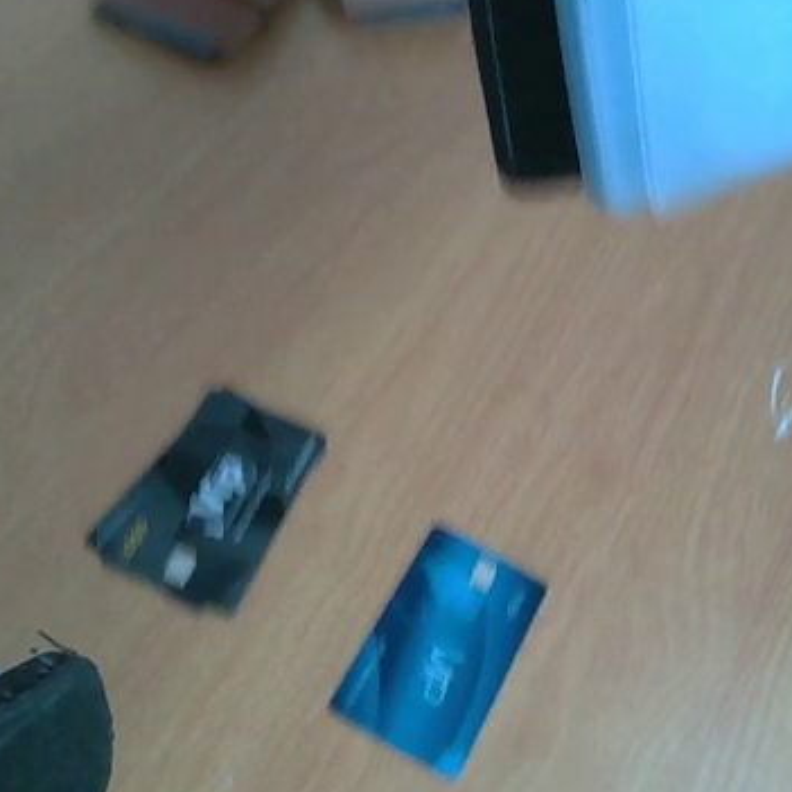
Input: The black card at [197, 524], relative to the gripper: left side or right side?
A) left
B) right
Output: A
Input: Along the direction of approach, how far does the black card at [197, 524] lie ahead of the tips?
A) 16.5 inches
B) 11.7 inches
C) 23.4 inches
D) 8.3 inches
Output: D
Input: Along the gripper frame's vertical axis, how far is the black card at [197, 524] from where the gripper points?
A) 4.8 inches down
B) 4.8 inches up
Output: A
